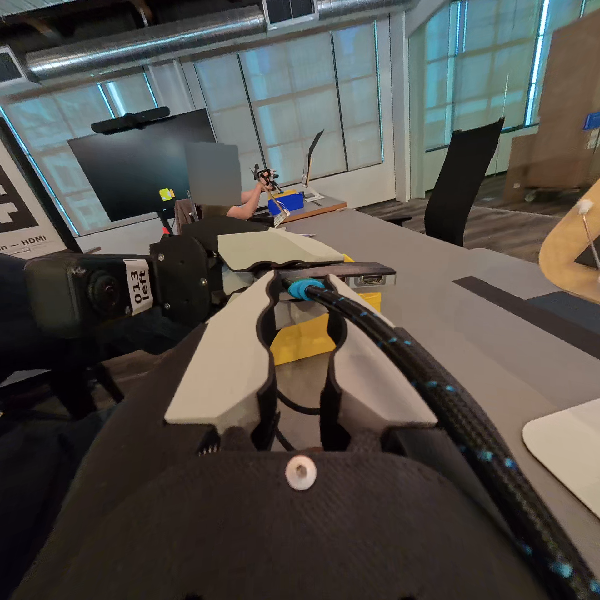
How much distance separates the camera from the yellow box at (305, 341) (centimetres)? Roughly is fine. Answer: 42 cm or so.
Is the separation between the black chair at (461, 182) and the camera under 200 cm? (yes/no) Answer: yes
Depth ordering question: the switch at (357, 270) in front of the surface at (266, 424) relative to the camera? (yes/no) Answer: yes
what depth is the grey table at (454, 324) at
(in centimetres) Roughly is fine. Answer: Approximately 44 cm.
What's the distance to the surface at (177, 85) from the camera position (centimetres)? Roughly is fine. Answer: It's about 379 cm away.
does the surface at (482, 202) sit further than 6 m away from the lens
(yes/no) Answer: no
